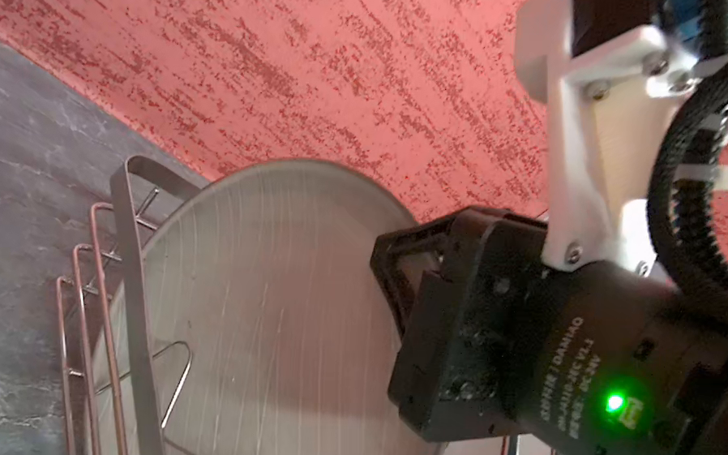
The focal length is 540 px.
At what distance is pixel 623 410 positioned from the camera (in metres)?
0.130

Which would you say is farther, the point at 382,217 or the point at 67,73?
the point at 67,73

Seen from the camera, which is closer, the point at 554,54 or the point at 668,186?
the point at 668,186

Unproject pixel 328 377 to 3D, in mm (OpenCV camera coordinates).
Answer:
(-17, 67, 249)

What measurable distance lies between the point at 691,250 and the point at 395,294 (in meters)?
0.119

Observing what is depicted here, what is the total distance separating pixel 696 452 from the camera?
0.376 feet

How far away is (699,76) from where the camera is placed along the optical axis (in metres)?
0.157

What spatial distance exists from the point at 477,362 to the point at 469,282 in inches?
0.99

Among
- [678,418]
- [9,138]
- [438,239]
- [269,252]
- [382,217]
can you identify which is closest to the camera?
[678,418]

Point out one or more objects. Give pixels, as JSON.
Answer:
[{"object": "wire prong", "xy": [185, 371]}]

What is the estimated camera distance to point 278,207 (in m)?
0.293

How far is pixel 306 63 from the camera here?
603 mm

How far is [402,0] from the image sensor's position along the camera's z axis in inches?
23.30

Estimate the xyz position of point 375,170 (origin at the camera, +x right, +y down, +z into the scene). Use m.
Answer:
(0.015, -0.064, 0.734)

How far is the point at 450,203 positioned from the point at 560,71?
65.8 centimetres

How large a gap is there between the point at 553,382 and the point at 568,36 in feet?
0.319

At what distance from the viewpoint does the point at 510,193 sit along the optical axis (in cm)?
85.5

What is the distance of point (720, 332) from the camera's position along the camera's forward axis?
4.97 inches
